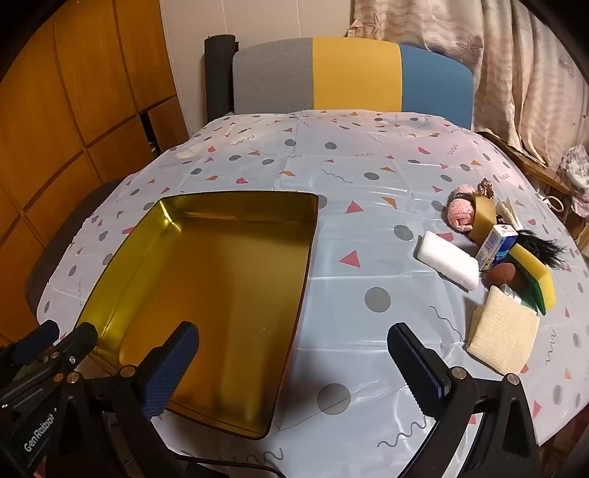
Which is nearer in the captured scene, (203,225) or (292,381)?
(292,381)

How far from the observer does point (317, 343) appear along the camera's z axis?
0.705ft

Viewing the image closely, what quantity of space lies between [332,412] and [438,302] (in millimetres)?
175

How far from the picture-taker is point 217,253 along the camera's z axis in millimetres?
308

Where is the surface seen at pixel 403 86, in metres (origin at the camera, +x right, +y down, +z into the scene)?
(0.466, -0.718, 0.666)

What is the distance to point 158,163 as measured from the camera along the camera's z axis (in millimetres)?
595

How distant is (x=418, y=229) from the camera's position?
12.08 inches

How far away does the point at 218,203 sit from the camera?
33.4cm

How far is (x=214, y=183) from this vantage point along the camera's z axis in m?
0.43

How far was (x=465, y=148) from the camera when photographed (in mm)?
457

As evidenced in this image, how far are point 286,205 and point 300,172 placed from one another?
14.7 cm

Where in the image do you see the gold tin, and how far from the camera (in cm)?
(110, 271), 25.0 cm

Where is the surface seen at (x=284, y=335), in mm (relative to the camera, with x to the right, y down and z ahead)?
(-8, 82, 226)

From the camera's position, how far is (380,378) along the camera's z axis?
18.4cm

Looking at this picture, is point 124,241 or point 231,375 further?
point 124,241

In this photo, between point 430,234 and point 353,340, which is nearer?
point 353,340

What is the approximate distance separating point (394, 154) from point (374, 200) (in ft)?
0.83

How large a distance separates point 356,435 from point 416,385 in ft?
0.45
